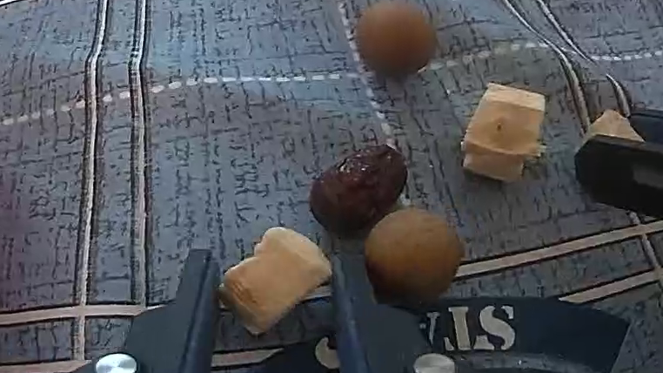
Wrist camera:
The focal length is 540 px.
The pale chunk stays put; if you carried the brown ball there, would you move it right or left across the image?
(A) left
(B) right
(A) left
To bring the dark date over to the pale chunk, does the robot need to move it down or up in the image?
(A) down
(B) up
(A) down
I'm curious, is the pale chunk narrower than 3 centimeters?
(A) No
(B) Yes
(B) Yes
